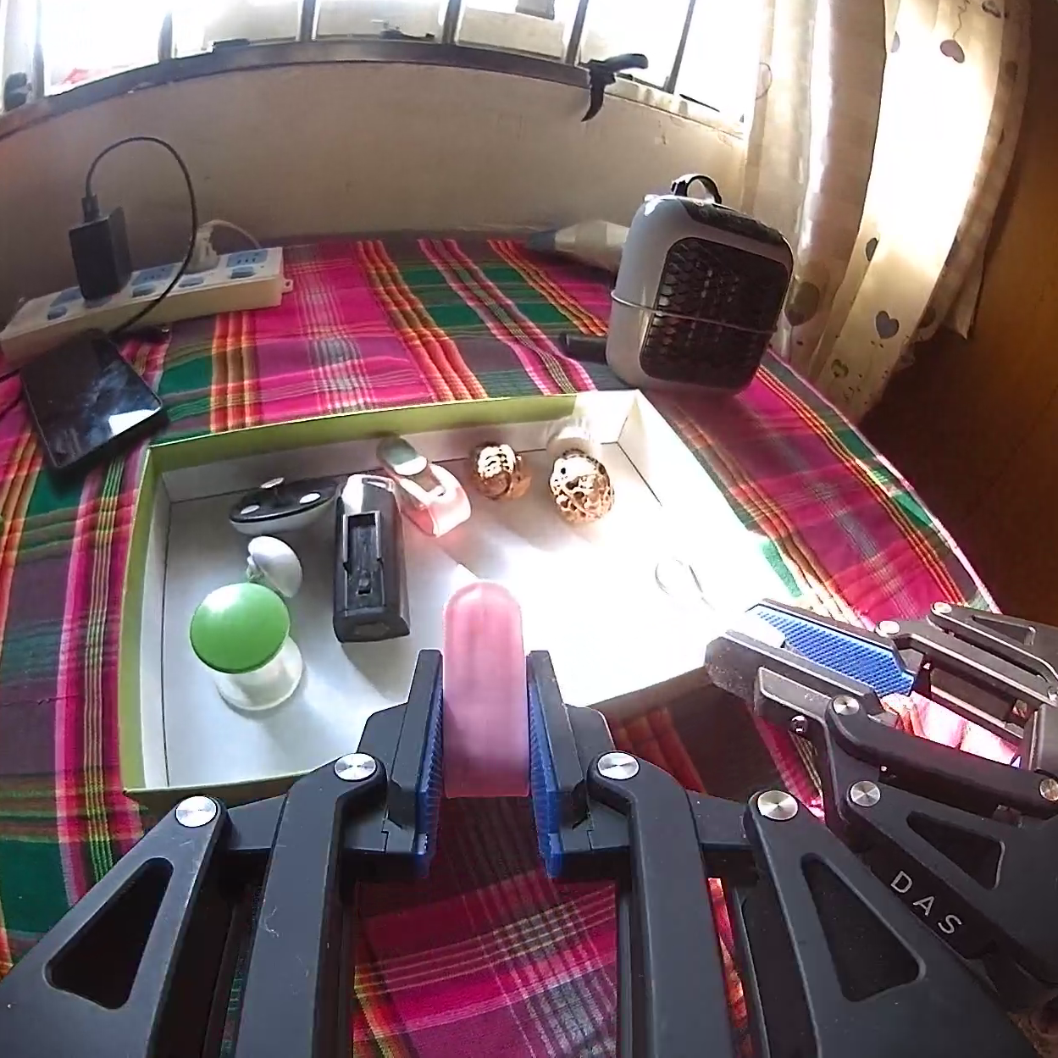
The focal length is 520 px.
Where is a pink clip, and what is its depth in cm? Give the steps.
Location: (429, 491)
Edges: (378, 445), (459, 525)
Apparent size = √((459 - 378)² + (525 - 445)²) = 114 px
Real size ≈ 5.0 cm
Depth = focal length · real size / apparent size = 520 · 5.0 / 114 = 22.8 cm
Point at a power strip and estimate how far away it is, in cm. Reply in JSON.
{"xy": [140, 295], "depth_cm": 30.3}
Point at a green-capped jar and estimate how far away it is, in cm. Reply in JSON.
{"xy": [242, 644], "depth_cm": 14.5}
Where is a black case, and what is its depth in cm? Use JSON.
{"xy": [369, 572], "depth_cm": 18.4}
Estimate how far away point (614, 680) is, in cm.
19.1
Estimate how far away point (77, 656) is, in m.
0.159
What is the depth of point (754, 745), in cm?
17.9
